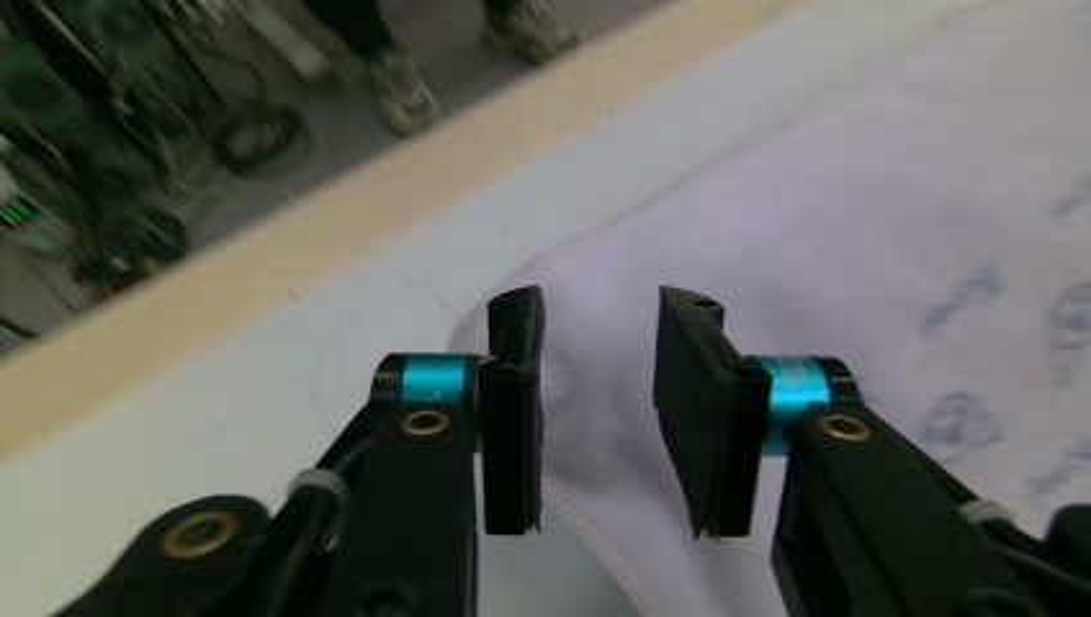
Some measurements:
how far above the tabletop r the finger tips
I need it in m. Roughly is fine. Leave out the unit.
0.11
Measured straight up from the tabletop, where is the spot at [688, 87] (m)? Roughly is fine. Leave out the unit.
0.00
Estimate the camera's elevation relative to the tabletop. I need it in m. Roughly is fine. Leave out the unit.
0.21
